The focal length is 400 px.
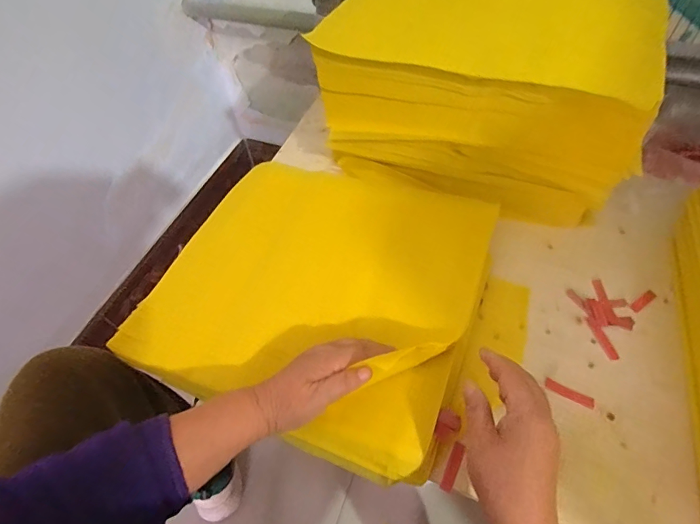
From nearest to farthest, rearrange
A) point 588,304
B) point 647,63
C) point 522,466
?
1. point 522,466
2. point 647,63
3. point 588,304

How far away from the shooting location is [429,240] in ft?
1.67

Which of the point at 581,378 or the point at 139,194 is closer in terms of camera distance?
the point at 581,378

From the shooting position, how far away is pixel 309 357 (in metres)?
0.36

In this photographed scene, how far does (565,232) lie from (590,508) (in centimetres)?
32.2

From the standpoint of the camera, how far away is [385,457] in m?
0.36

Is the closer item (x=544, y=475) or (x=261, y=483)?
(x=544, y=475)

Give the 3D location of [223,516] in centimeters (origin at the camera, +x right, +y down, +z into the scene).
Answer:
(-22.3, 44.8, 70.3)

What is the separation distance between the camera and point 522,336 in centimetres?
45.0

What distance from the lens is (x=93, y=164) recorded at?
759 mm

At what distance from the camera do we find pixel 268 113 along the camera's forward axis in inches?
43.00

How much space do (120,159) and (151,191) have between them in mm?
110

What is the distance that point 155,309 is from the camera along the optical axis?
0.46 m

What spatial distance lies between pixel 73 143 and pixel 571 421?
2.796 ft

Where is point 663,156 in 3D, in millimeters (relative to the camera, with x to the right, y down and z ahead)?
(431, -145, 550)

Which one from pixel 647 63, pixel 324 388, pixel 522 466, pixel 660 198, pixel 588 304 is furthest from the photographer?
pixel 660 198

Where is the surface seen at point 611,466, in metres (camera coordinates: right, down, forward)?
(0.242, 0.190, 0.370)

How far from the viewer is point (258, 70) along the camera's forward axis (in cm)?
98.0

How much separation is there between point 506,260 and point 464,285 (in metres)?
0.10

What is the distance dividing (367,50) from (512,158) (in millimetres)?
212

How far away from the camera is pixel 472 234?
49.9 centimetres

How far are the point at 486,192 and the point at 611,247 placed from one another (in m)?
0.17

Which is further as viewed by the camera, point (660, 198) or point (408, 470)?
point (660, 198)
